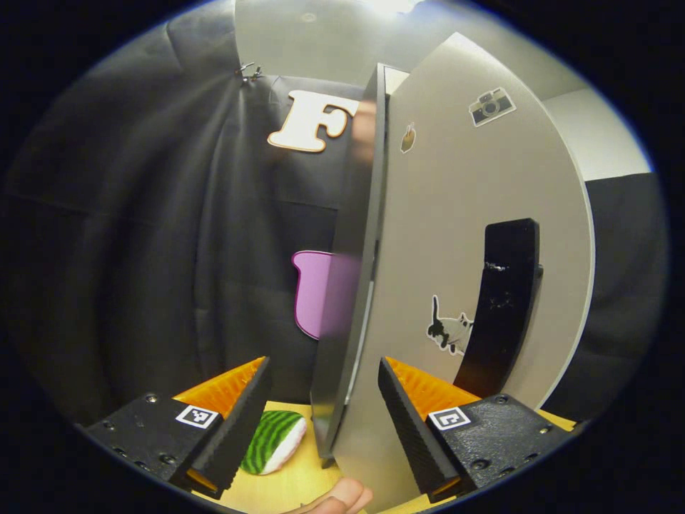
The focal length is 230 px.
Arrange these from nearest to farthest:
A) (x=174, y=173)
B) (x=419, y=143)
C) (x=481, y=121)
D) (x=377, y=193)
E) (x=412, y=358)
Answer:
(x=481, y=121), (x=412, y=358), (x=419, y=143), (x=377, y=193), (x=174, y=173)

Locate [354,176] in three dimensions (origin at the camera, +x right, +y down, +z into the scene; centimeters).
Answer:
(2.6, -18.6, 44.1)

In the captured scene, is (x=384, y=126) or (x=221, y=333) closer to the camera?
(x=384, y=126)

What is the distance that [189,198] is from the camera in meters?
0.459

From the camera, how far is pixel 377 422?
0.194 m

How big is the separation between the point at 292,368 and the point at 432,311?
0.609m

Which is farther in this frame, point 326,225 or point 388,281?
point 326,225

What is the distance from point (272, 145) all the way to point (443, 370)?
71.9cm

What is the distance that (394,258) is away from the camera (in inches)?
10.14

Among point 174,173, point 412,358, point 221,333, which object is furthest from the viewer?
point 221,333

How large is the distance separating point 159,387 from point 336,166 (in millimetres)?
830

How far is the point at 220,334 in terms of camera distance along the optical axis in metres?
0.558

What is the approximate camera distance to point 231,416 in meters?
0.063

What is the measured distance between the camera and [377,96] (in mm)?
315

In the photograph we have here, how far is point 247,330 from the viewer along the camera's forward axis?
0.594 metres

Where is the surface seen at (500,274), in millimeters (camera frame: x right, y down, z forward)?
(95, 11, 112)

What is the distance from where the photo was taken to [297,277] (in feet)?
2.057

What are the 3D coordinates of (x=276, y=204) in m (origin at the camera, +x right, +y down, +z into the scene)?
(-0.184, -0.169, 0.608)

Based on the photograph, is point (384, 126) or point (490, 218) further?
point (384, 126)

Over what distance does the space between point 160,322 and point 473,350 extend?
564mm

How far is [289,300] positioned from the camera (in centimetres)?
62.5

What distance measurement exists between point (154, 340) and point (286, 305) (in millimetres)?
380

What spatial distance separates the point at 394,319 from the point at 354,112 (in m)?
0.740
